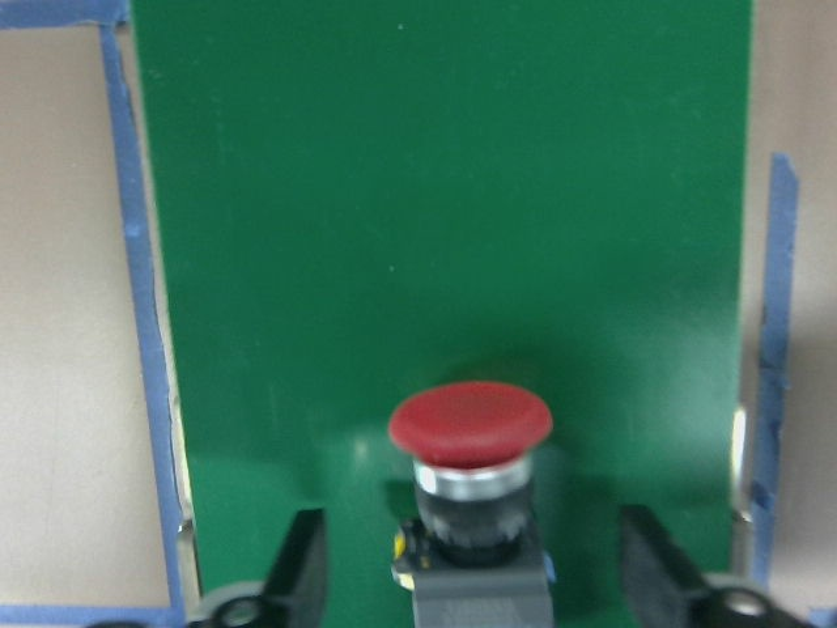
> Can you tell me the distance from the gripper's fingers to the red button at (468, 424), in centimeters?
3.7
